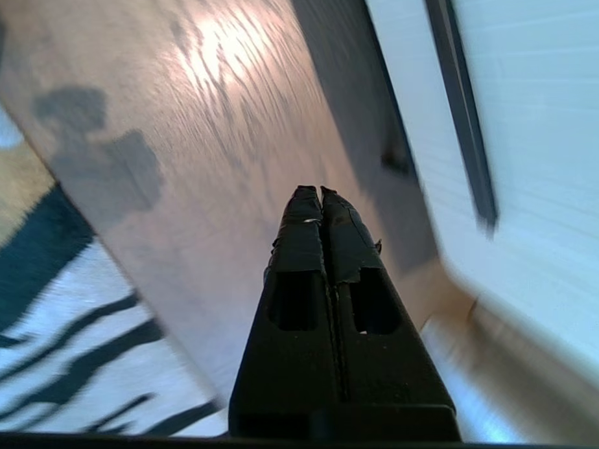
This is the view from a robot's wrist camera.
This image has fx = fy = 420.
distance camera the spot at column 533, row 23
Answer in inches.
12

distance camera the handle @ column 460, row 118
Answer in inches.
16

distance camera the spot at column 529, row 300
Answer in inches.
18

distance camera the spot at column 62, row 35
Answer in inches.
20

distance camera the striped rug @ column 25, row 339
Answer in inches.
24

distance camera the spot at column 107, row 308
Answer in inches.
24

